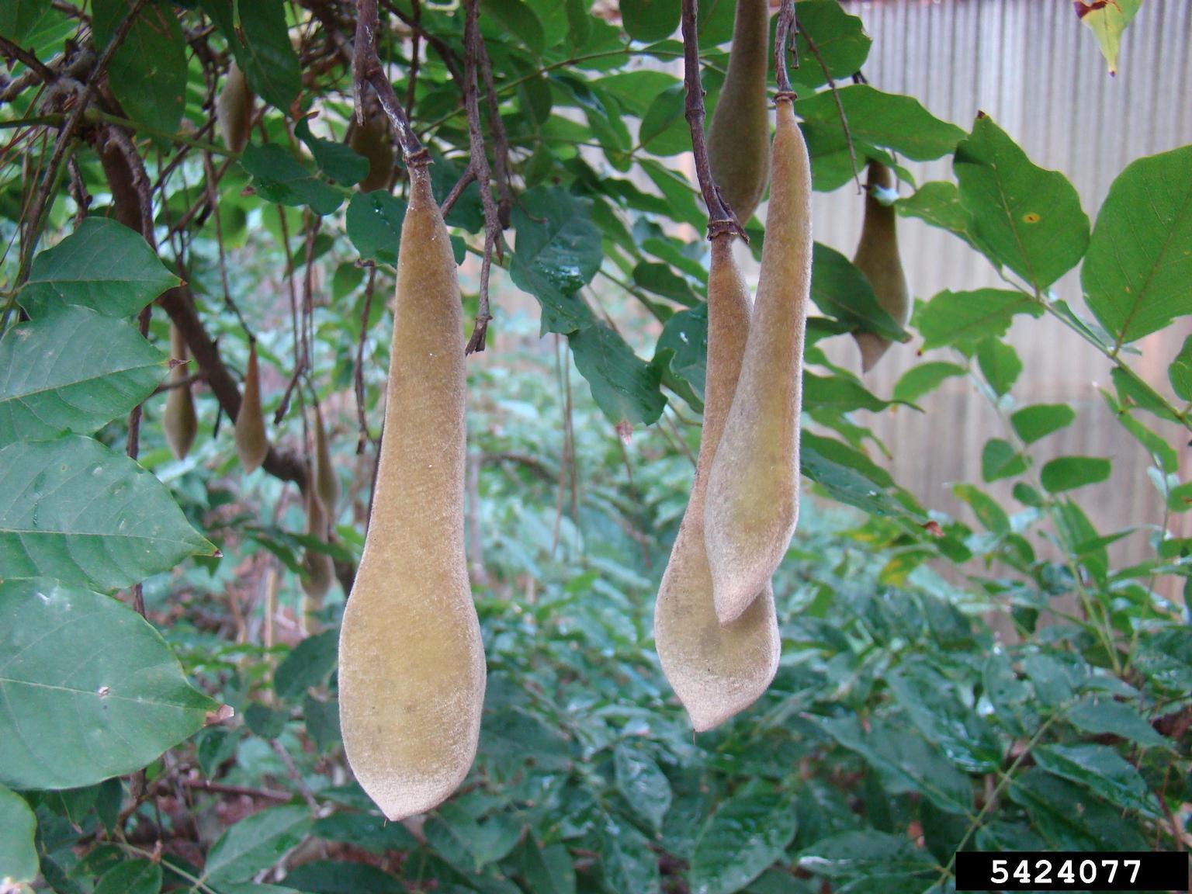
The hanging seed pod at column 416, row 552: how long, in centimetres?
12.9 cm
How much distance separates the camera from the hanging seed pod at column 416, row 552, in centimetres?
23.6 cm
